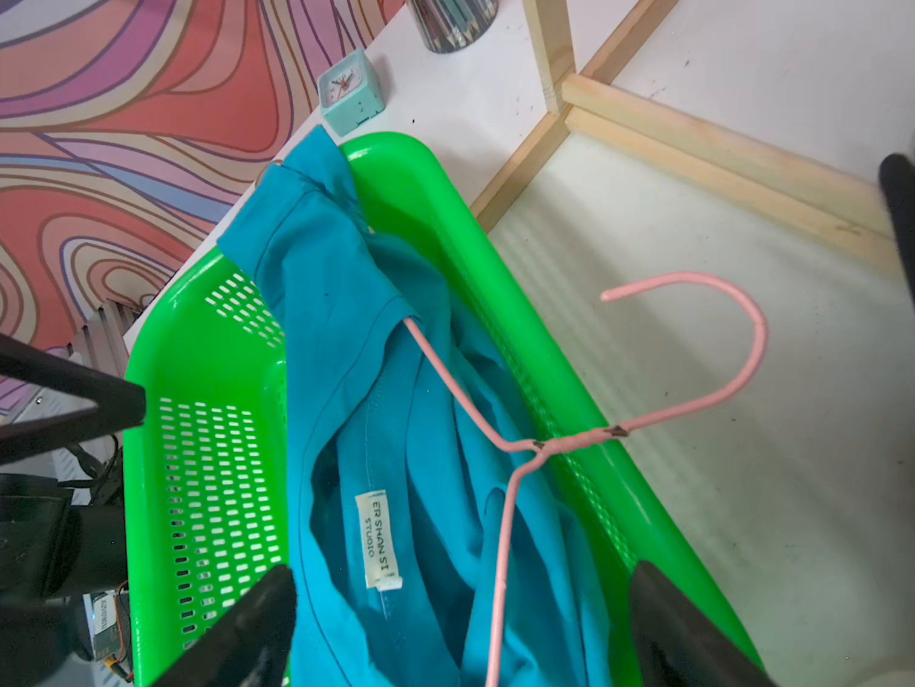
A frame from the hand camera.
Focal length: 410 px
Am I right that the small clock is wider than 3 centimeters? yes
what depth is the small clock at around 42.2 centimeters
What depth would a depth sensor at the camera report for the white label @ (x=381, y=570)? around 18.9 centimeters
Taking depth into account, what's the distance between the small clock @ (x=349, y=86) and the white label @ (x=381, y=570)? around 43.1 centimeters
